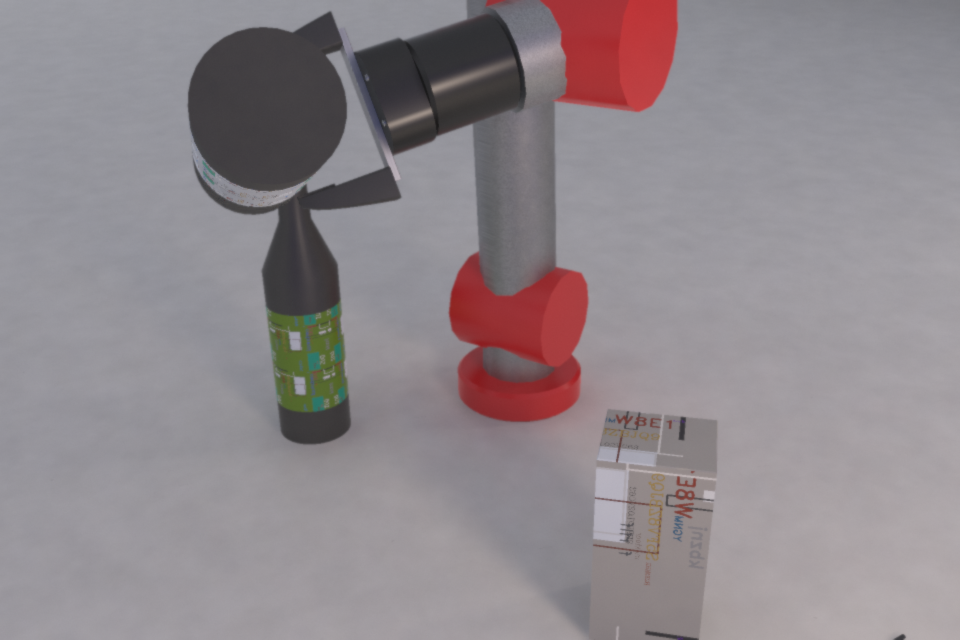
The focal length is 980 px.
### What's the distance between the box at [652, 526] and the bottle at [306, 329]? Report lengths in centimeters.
42 cm

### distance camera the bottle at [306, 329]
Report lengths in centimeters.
98 cm

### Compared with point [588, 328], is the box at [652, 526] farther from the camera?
no

